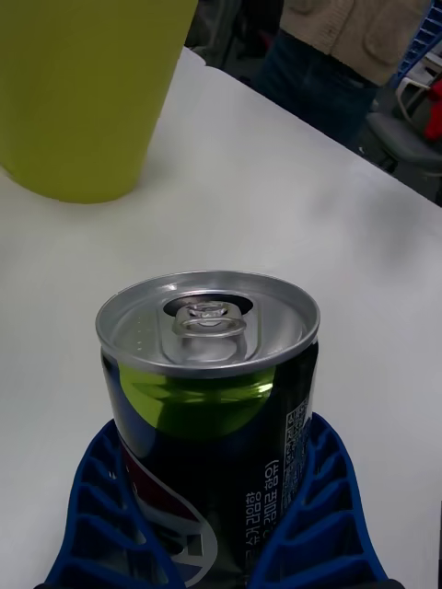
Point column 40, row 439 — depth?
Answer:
24.0 centimetres
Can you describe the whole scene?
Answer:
A dark can with a silver top sits between two blue ribbed gripper fingers, in front of a white tabletop. A yellow-green container stands on the table at the upper left. In the background, a person in a tan top and blue jeans is near some chairs.
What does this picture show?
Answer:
A gripper with blue ribbed fingers is around a dark drink can at a white table, with a yellow-green container nearby.
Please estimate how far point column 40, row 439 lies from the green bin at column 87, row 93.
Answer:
26.5 centimetres
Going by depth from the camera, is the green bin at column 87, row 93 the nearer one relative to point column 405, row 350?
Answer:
yes
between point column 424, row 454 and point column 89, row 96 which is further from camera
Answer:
point column 424, row 454
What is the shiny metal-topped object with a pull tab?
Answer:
A drink can
